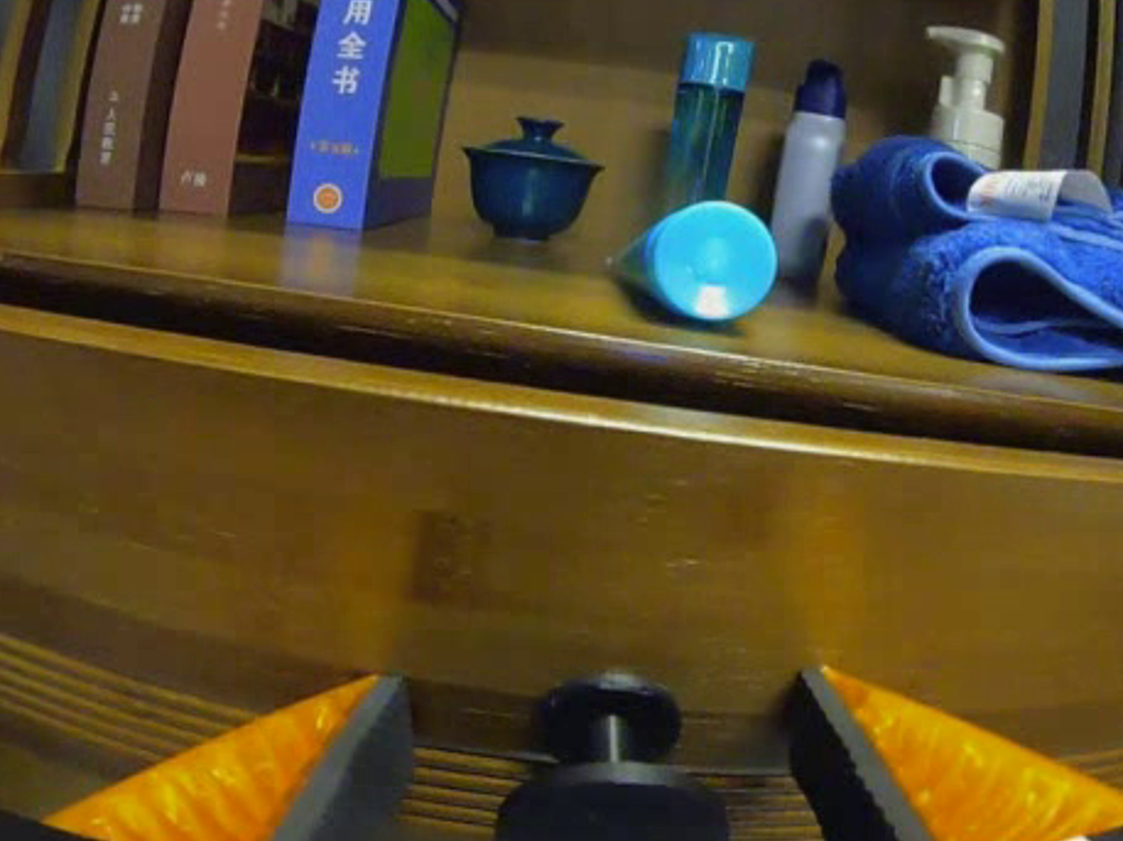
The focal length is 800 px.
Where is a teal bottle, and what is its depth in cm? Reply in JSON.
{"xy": [707, 114], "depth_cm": 39.7}
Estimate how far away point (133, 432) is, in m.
0.128
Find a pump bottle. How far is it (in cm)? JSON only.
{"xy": [967, 96], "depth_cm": 40.0}
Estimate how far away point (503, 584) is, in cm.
13.6
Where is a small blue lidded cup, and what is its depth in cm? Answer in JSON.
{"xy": [530, 182], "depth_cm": 39.5}
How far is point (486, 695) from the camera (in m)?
0.141
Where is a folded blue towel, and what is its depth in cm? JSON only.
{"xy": [1080, 290], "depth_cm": 20.9}
